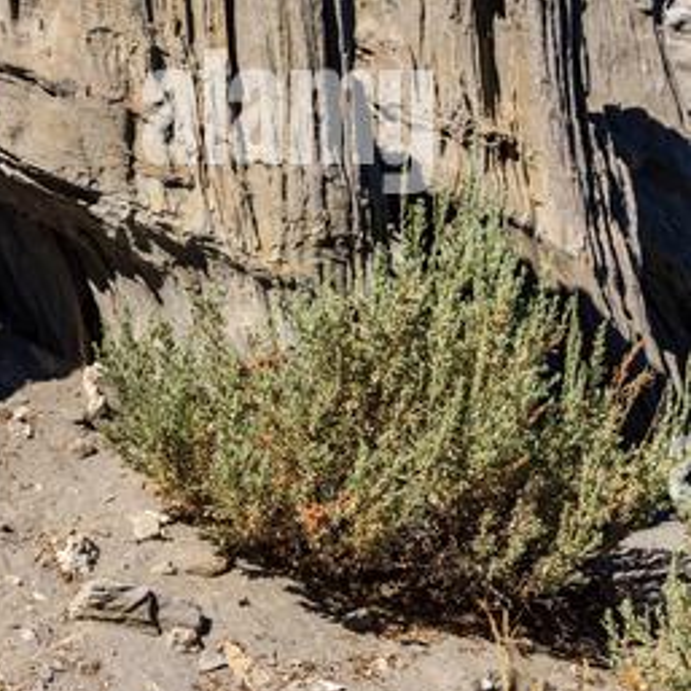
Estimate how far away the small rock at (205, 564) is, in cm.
763.7
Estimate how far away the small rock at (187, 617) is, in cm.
712.9
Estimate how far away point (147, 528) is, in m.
7.938
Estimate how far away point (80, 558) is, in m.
7.605
